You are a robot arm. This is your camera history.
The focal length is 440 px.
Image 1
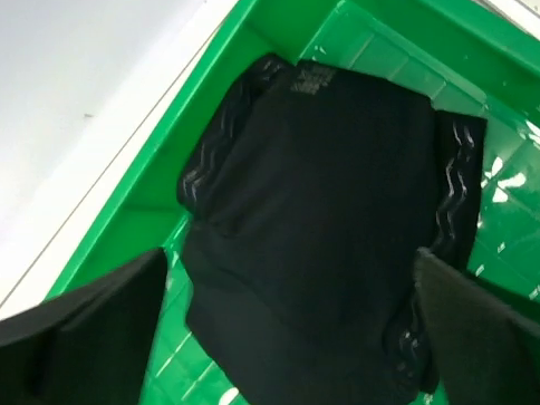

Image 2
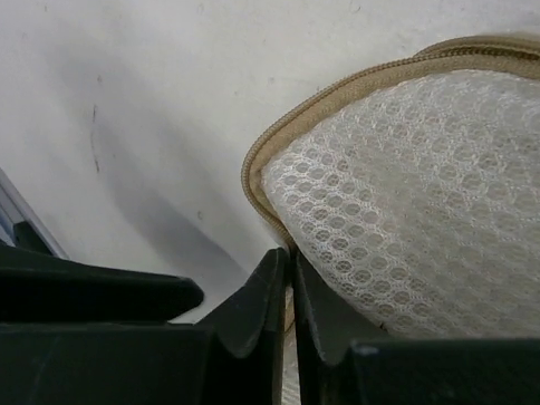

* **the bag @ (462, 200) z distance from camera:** 10 centimetres
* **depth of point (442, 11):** 10 centimetres
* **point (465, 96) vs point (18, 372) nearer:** point (18, 372)
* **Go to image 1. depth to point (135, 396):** 12 centimetres
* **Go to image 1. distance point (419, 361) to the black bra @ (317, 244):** 8 centimetres
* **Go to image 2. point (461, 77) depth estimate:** 9 centimetres
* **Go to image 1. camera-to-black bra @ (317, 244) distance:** 23 centimetres
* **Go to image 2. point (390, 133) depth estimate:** 11 centimetres
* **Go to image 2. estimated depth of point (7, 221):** 41 centimetres
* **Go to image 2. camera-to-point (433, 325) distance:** 10 centimetres
